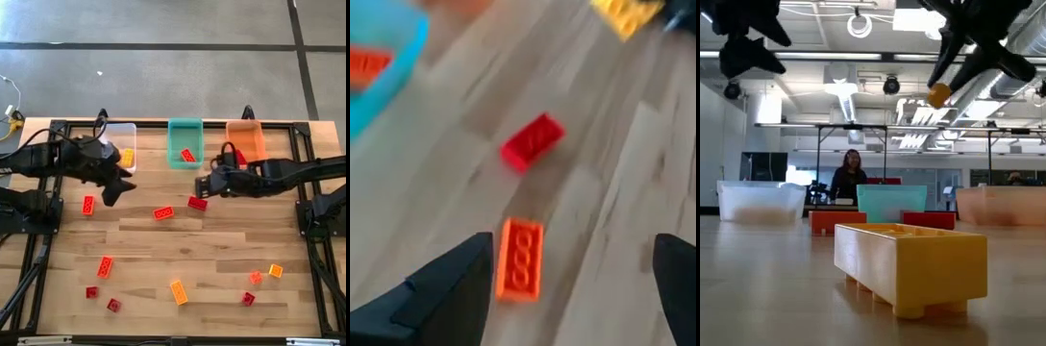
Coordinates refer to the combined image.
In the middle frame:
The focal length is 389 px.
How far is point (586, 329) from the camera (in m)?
0.342
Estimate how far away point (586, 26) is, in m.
0.528
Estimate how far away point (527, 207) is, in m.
0.374
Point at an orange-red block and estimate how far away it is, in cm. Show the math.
Location: (520, 258)
Edges: (516, 302), (522, 220)
Apparent span = √((522 − 516)² + (302 − 220)²) = 82 px
True span ≈ 7.0 cm
Distance from the camera = focal length × true span ÷ apparent span = 389 × 7.0 ÷ 82 = 33.2 cm
